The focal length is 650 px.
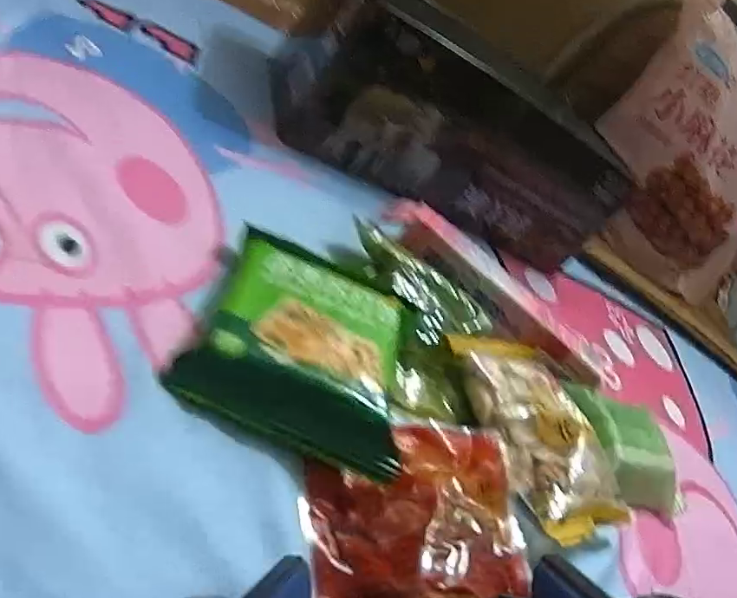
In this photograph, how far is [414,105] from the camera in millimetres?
309

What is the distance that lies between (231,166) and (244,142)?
0.085 ft

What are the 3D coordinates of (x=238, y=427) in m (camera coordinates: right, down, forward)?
(-0.038, 0.036, 0.181)

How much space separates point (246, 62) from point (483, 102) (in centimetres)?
14.2

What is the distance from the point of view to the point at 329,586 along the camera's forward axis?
16.0 cm

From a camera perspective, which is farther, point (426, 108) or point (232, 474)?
point (426, 108)

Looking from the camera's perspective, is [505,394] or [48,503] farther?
[505,394]

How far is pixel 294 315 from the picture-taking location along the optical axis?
19.8 cm

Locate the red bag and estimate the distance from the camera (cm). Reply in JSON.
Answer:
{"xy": [415, 562], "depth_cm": 16.5}

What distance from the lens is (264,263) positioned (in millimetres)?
211

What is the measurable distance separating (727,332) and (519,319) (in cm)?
46.9

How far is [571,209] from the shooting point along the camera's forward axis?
1.216 ft

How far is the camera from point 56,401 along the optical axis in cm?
15.1

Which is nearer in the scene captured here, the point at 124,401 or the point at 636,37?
the point at 124,401

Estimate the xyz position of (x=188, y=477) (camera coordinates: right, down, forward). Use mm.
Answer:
(-48, 45, 161)

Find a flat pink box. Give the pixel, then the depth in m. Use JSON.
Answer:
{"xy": [485, 282], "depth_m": 0.288}

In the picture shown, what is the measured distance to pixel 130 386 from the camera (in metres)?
0.168

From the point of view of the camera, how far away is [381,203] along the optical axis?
0.330m

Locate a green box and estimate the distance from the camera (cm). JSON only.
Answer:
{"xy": [293, 353], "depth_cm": 18.6}

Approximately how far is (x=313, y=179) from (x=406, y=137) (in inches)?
2.10

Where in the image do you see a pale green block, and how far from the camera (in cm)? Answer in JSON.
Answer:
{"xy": [633, 449], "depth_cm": 27.1}
